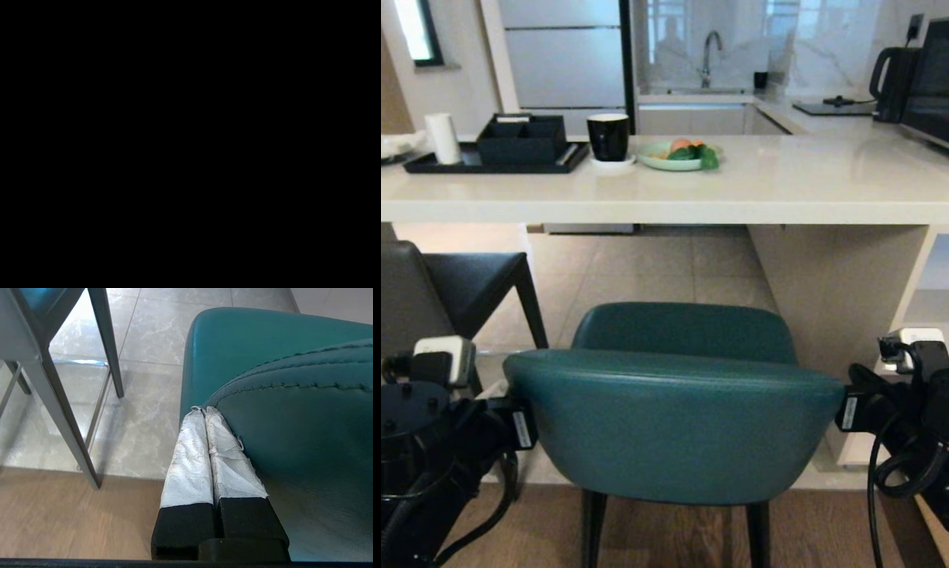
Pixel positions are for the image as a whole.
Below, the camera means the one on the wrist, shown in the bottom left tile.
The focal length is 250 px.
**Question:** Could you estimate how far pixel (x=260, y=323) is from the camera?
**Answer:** 399 mm

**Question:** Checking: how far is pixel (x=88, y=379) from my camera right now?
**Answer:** 1156 mm

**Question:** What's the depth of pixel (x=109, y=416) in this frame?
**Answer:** 1047 mm

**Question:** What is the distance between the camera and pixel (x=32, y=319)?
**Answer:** 404 mm

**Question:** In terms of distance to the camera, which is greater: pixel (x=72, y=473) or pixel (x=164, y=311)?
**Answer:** Pixel (x=164, y=311)

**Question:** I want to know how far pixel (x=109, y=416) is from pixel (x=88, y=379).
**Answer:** 242 mm

